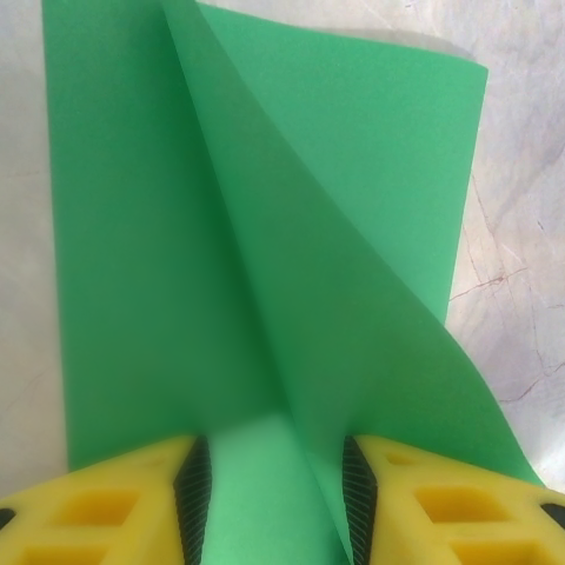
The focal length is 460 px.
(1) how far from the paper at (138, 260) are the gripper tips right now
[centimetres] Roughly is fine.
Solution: The paper at (138, 260) is 5 centimeters away.
